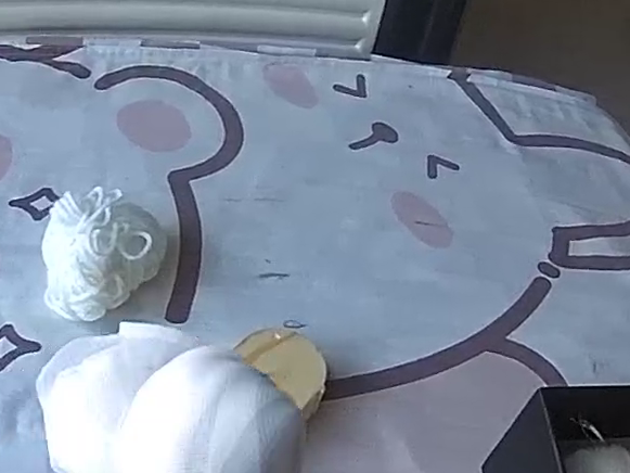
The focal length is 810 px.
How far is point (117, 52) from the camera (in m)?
0.53
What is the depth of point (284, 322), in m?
0.41
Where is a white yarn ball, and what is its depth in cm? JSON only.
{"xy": [101, 245], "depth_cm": 37.6}
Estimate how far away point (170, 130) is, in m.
0.50
